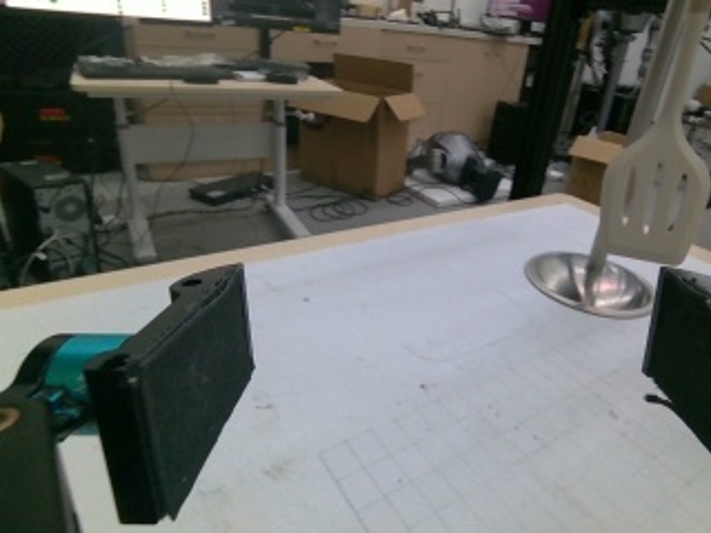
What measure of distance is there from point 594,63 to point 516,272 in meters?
3.88

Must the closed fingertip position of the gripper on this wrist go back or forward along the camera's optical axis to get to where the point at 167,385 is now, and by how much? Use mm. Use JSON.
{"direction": "back", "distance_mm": 42}

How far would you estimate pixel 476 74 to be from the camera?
3.16m

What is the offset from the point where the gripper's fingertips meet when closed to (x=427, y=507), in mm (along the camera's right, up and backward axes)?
(22, -134, -167)

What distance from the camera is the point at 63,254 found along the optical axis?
63.32 inches

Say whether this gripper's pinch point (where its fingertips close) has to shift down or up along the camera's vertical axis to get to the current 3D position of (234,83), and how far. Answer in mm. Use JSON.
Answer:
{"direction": "up", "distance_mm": 595}

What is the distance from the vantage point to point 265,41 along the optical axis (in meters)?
2.05

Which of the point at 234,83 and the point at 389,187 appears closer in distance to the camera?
the point at 234,83

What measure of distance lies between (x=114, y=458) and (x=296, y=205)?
237.9 centimetres

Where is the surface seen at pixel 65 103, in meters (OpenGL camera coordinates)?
(-1.368, 0.777, -2.415)

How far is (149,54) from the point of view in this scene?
2186 millimetres

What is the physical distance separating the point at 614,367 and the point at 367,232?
33.4 centimetres

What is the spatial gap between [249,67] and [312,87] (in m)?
0.24

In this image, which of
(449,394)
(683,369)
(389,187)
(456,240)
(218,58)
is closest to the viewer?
(683,369)

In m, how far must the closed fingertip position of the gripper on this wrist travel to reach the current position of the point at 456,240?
0.52

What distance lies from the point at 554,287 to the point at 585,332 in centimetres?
8.0

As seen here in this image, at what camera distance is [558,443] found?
324 millimetres

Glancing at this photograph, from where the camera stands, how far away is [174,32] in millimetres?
2182

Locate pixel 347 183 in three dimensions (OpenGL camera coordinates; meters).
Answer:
(-0.035, 0.445, -2.597)

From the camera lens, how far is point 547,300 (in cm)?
49.5

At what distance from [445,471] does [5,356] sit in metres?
0.33

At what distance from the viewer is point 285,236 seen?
2.06m

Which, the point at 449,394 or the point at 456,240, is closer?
the point at 449,394

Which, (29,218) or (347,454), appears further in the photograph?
(29,218)

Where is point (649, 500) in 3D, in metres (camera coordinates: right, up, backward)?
(0.185, -0.148, -0.285)

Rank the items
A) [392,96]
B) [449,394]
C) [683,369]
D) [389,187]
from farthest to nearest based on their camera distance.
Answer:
[389,187] → [392,96] → [449,394] → [683,369]

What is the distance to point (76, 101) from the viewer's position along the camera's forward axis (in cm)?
242.3
